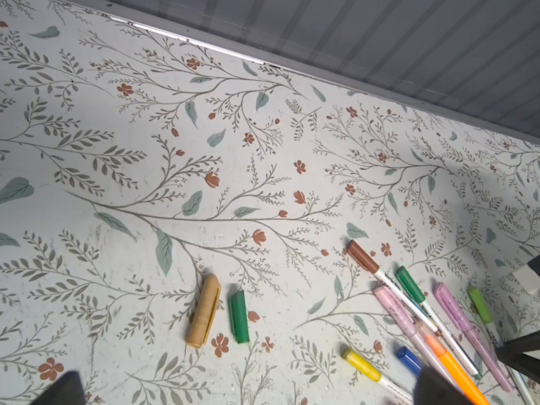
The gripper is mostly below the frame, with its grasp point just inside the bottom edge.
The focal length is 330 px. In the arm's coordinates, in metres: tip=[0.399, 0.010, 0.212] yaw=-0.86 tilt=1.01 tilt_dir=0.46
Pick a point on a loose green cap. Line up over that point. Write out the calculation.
Loose green cap: pixel (238, 316)
Where the gripper would land: (148, 391)
Offset right in the picture ≈ 0.070 m
Offset up in the picture ≈ 0.055 m
Picture right, in the arm's axes = (cos(yaw), sin(yaw)) = (cos(-0.86), sin(-0.86)) = (0.652, -0.758)
Picture up, in the arm's axes = (-sin(yaw), cos(yaw)) = (0.758, 0.652)
Move = offset right × picture right + offset up × picture up = 0.070 × (0.652, -0.758) + 0.055 × (0.758, 0.652) = (0.087, -0.017) m
New position = tip + move = (0.399, 0.010) + (0.087, -0.017) = (0.486, -0.007) m
Length of the move = √(0.087² + (-0.017)²) = 0.089 m
Lined up before moving (within 0.02 m)? 0.089 ≥ 0.02, so no
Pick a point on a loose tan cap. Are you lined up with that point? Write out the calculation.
Loose tan cap: pixel (205, 311)
Where the gripper would land: (148, 391)
Offset right in the picture ≈ 0.038 m
Offset up in the picture ≈ 0.056 m
Picture right, in the arm's axes = (cos(yaw), sin(yaw)) = (cos(-0.86), sin(-0.86)) = (0.652, -0.758)
Picture up, in the arm's axes = (-sin(yaw), cos(yaw)) = (0.758, 0.652)
Move = offset right × picture right + offset up × picture up = 0.038 × (0.652, -0.758) + 0.056 × (0.758, 0.652) = (0.067, 0.008) m
New position = tip + move = (0.399, 0.010) + (0.067, 0.008) = (0.466, 0.018) m
Length of the move = √(0.067² + 0.008²) = 0.067 m
Lined up (within 0.02 m)? 0.067 ≥ 0.02, so no
